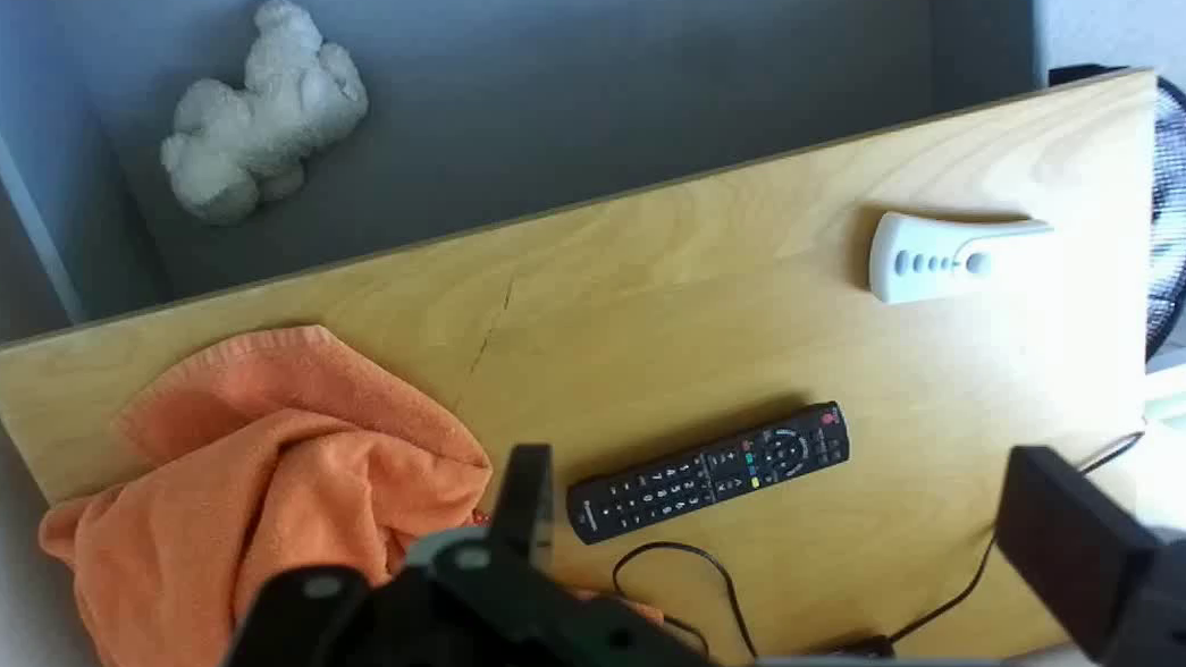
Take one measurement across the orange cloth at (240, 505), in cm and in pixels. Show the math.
True size ≈ 25.6 cm
Endpoints: (86, 625), (402, 381)
Size in pixels = sqrt((402 - 86)^2 + (625 - 381)^2) = 399 px
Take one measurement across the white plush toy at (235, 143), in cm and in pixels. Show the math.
True size ≈ 17.4 cm
Endpoints: (179, 203), (329, 43)
Size in pixels = sqrt((329 - 179)^2 + (203 - 43)^2) = 219 px
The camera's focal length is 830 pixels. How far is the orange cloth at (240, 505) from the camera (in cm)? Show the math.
Distance from the camera = focal length * true size / size in pixels = 830 * 25.6 / 399 = 53.3 cm
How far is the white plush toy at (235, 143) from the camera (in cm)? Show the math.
Distance from the camera = focal length * true size / size in pixels = 830 * 17.4 / 219 = 65.9 cm
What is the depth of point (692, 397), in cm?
60.5
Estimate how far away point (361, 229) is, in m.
0.751
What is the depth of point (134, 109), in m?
0.688
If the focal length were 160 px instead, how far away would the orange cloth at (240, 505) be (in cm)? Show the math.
Distance from the camera = focal length * true size / size in pixels = 160 * 25.6 / 399 = 10.3 cm
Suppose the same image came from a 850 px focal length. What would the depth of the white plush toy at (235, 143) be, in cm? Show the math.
Distance from the camera = focal length * true size / size in pixels = 850 * 17.4 / 219 = 67.5 cm
